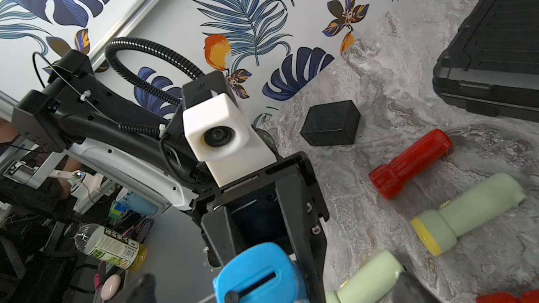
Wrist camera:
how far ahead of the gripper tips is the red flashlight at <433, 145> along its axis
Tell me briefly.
The gripper's remaining advance to be level with the red flashlight at <433, 145> is 289 millimeters.
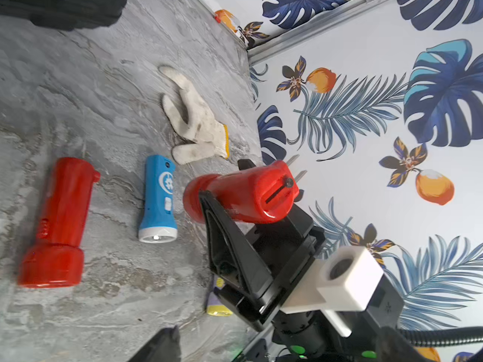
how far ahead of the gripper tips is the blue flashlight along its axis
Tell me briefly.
The gripper's remaining advance to be level with the blue flashlight is 214 millimeters.
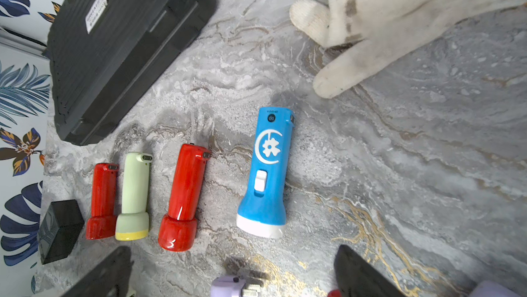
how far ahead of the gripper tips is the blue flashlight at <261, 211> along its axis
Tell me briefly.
The gripper's remaining advance to be level with the blue flashlight at <261, 211> is 81 millimeters.
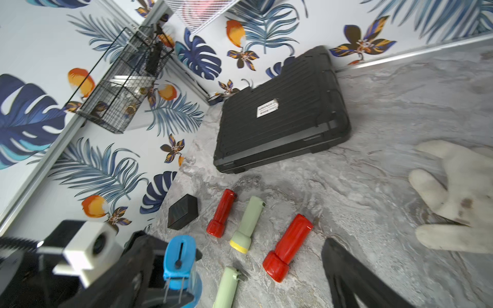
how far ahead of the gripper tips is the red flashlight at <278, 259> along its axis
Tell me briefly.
The gripper's remaining advance to be level with the red flashlight at <278, 259> is 148 millimeters.
